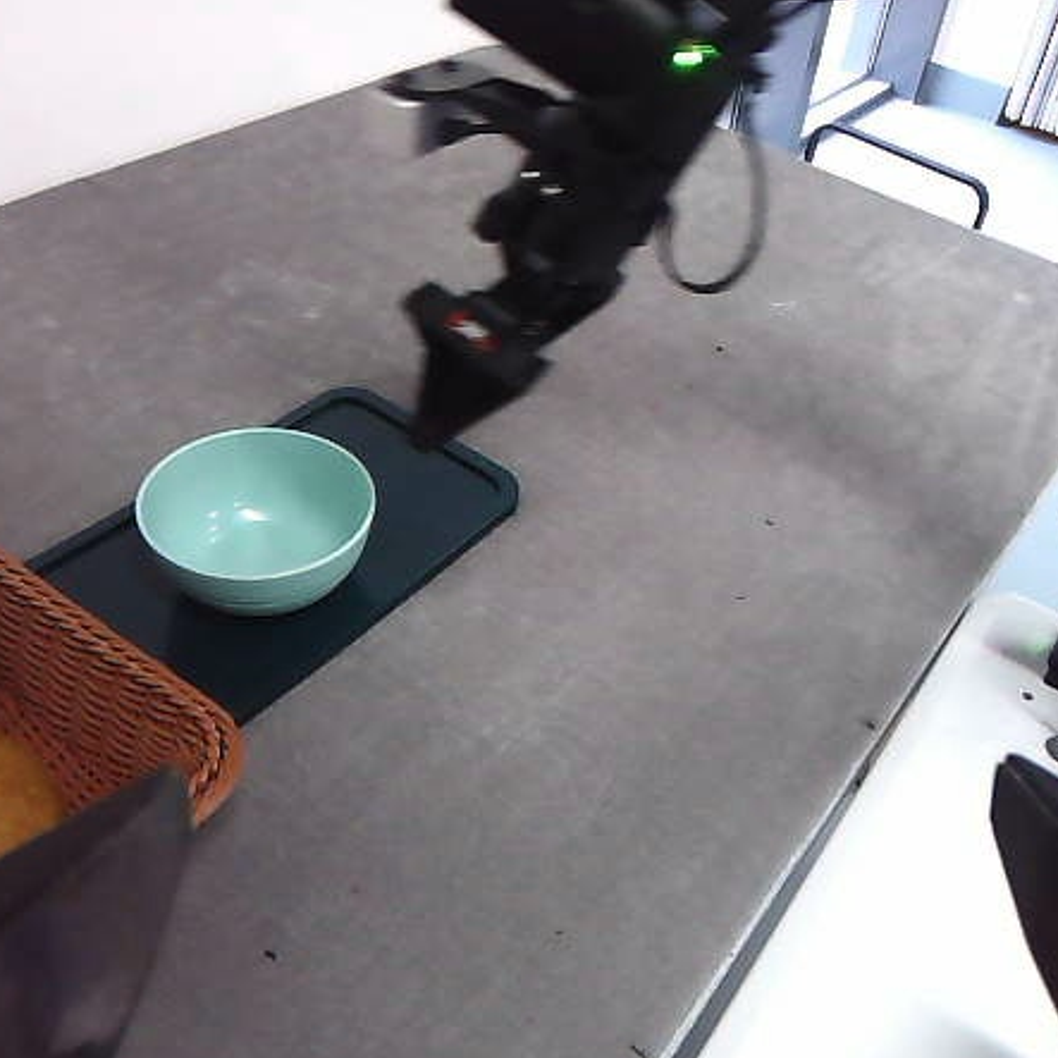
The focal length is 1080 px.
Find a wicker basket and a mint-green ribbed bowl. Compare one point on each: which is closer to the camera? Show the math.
Wicker basket: at (48, 679), depth ≈ 50.8 cm
Mint-green ribbed bowl: at (256, 517), depth ≈ 63.1 cm
Comparison: 50.8 < 63.1
Closer: wicker basket
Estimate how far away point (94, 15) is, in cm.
87.5
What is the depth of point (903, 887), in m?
0.520
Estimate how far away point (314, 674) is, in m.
0.571
